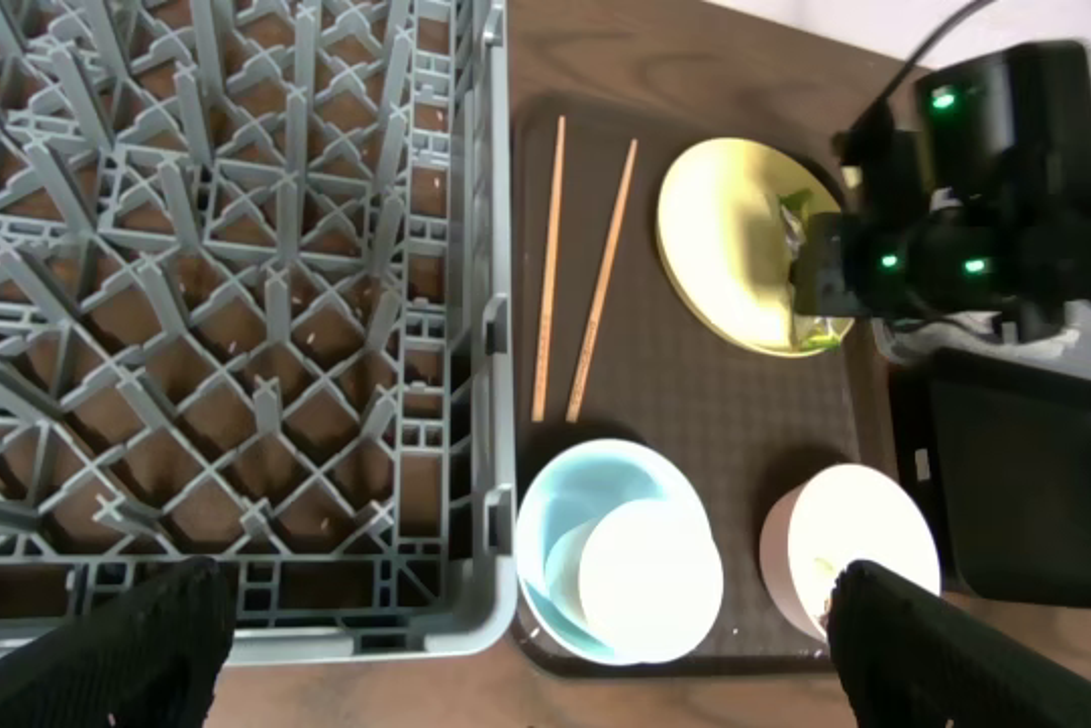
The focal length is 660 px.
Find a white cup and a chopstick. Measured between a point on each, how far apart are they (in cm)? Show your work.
White cup: at (631, 567), depth ≈ 31.6 cm
Chopstick: at (623, 193), depth ≈ 49.6 cm
Difference across the image ≈ 22.8 cm
Depth difference = 49.6 − 31.6 = 18.0 cm
Distance = √(difference across the image² + depth difference²) = √(22.8² + 18.0²) = 29.0 cm
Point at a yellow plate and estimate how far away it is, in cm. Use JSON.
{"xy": [722, 231], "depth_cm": 51.3}
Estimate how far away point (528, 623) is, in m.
0.379
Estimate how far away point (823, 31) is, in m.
0.638
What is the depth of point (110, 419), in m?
0.338
